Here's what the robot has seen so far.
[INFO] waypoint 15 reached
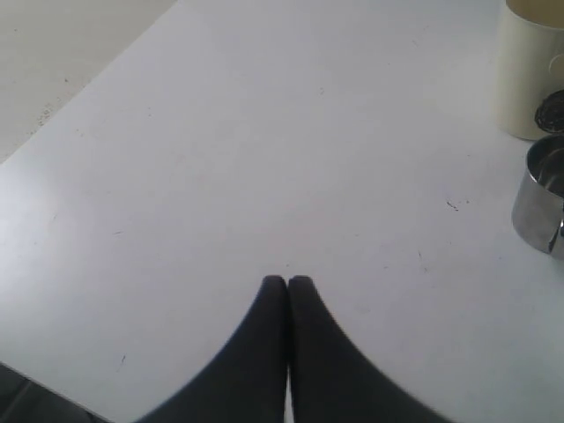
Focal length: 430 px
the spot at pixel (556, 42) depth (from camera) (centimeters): 38.5
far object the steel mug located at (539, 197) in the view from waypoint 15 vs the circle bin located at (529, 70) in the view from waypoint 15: circle bin
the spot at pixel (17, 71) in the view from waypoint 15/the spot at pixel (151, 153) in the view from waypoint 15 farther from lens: spot at pixel (17, 71) in the view from waypoint 15
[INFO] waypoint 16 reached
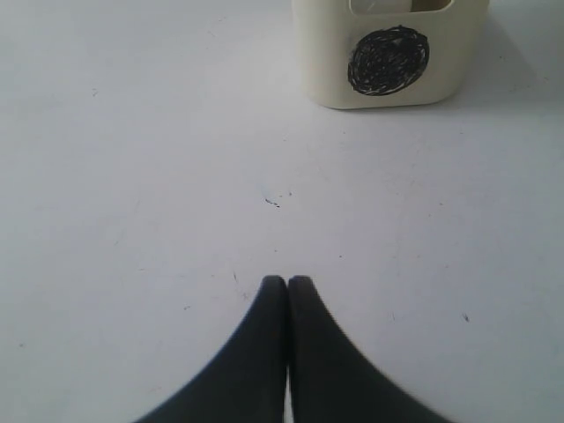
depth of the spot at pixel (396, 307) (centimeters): 25.2
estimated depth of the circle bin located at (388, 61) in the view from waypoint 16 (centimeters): 35.5
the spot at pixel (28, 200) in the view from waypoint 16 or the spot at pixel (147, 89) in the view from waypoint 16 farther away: spot at pixel (147, 89) in the view from waypoint 16
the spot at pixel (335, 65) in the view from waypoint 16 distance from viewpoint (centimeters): 36.2
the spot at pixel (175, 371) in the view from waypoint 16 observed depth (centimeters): 23.1
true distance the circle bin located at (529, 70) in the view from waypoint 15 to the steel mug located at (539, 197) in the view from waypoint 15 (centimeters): 13.7
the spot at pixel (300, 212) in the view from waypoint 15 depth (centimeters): 47.2
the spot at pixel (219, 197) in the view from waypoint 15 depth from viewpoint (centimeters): 50.5
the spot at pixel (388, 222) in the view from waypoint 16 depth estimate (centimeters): 30.1
